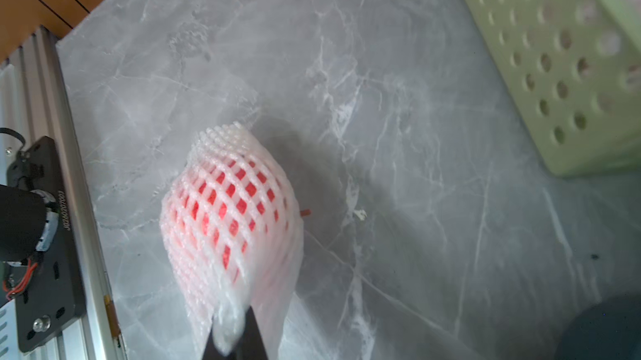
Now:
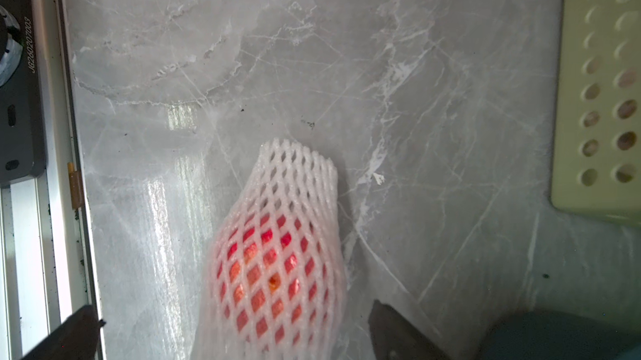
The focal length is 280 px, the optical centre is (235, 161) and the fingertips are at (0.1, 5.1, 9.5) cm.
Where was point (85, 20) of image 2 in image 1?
[98, 175]
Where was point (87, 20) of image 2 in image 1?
[99, 175]
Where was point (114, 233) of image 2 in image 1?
[145, 350]
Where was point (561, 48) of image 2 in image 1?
[478, 30]
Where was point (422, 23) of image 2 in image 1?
[347, 67]
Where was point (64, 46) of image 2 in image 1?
[88, 201]
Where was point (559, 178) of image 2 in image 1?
[541, 145]
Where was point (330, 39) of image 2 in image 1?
[276, 112]
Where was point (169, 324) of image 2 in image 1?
out of view
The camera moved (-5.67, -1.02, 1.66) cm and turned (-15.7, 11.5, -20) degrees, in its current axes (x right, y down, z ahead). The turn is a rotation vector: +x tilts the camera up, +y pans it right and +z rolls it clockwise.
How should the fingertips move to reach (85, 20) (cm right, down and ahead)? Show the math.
In image 1: (98, 175)
Lens distortion: small
Corrected for the turn = (98, 175) rotated by (15.7, -11.5, 20) degrees = (30, 26)
Parallax in x = 30 − 85 = -55 px
Pixels from centre = 30 − 235 = -205 px
Depth = (focal length × move right − pixels from centre × move ahead) ÷ parallax = (280 × (-5.67) − (-205) × 1.66) ÷ (-55) = (-1587.6 − (-340.3)) ÷ (-55) = -1247.3 ÷ (-55) = 22.7 cm
Right of the camera ≈ -12.2 cm
Down from the camera ≈ -10.7 cm
From the fingertips = (right, down, depth) − fingertips = (-12.2, -10.7, 22.7) − (0.1, 5.1, 9.5) = (-12.3, -15.8, 13.2) cm
Between the fingers? no
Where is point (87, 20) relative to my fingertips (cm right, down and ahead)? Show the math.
In image 1: (99, 175)
Lens distortion: small
Corrected for the turn = (99, 175) rotated by (15.7, -11.5, 20) degrees = (31, 27)
Parallax in x = 31 − 87 = -56 px
Pixels from centre = 31 − 235 = -204 px
Depth = (focal length × move right − pixels from centre × move ahead) ÷ parallax = (280 × (-5.67) − (-204) × 1.66) ÷ (-56) = (-1587.6 − (-338.64)) ÷ (-56) = -1248.96 ÷ (-56) = 22.3 cm
Right of the camera ≈ -11.8 cm
Down from the camera ≈ -10.5 cm
From the fingertips = (right, down, depth) − fingertips = (-11.8, -10.5, 22.3) − (0.1, 5.1, 9.5) = (-11.9, -15.6, 12.8) cm
Between the fingers? no
